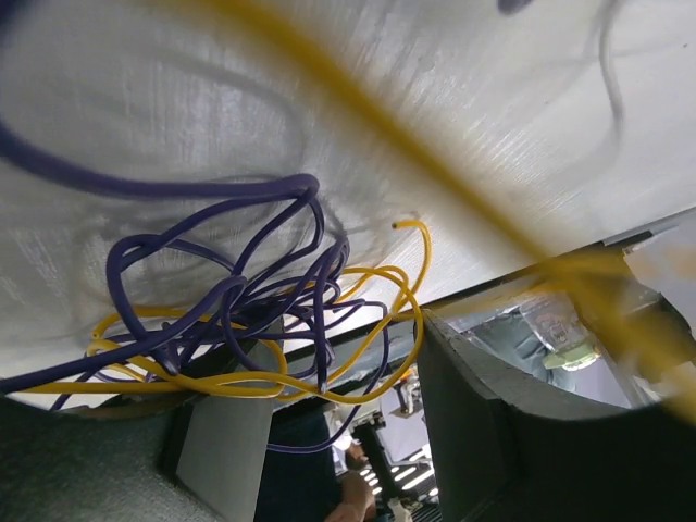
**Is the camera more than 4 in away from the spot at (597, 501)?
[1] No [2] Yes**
1

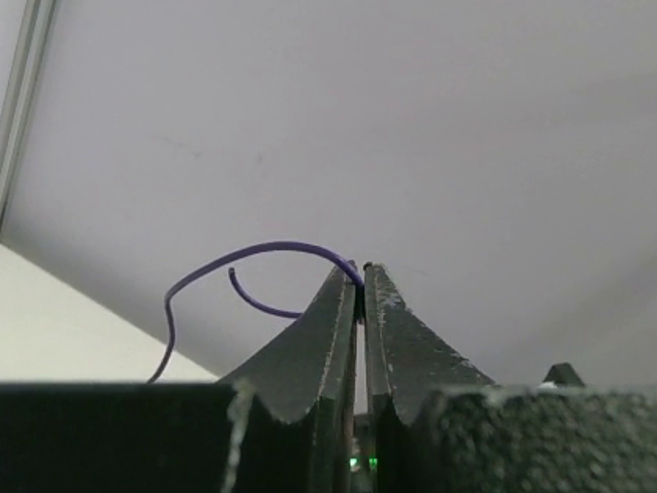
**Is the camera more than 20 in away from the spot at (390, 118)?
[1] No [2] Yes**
2

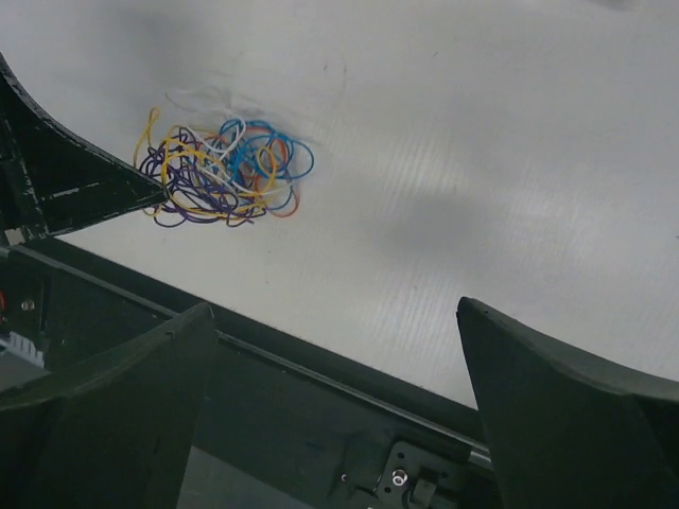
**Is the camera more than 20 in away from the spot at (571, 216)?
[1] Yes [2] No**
2

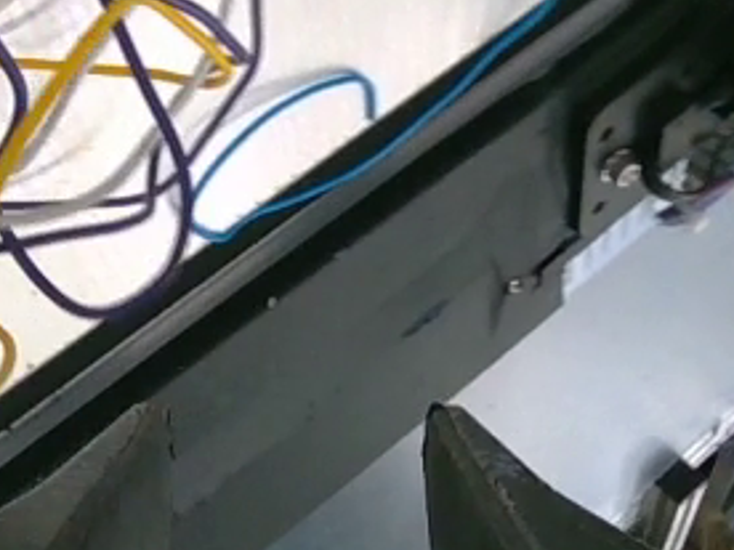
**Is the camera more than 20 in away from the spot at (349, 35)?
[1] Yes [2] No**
2

